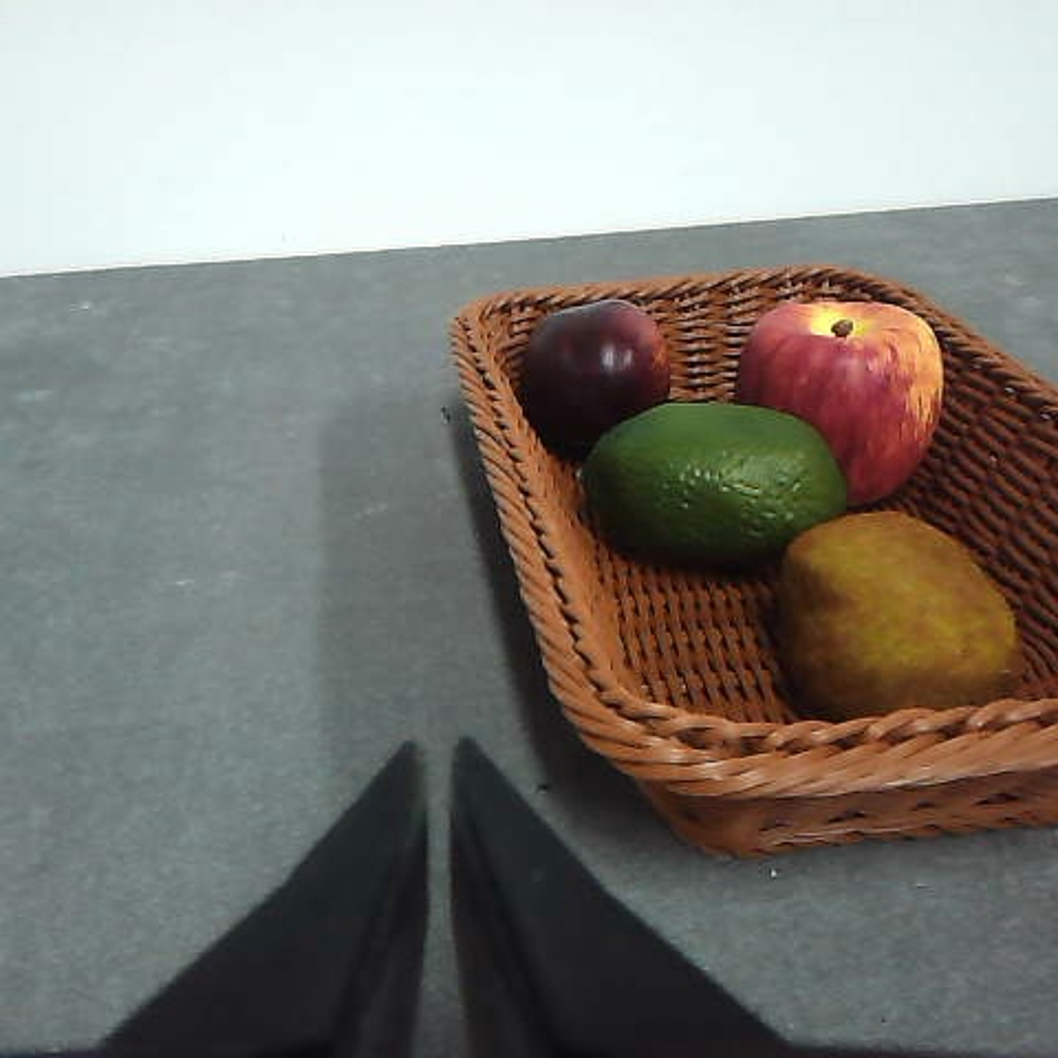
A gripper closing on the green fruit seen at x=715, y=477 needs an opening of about 5.5 centimetres.
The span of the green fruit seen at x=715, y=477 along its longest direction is 8.5 centimetres.
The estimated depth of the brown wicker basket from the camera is 20.3 centimetres.
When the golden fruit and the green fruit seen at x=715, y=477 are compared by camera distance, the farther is the green fruit.
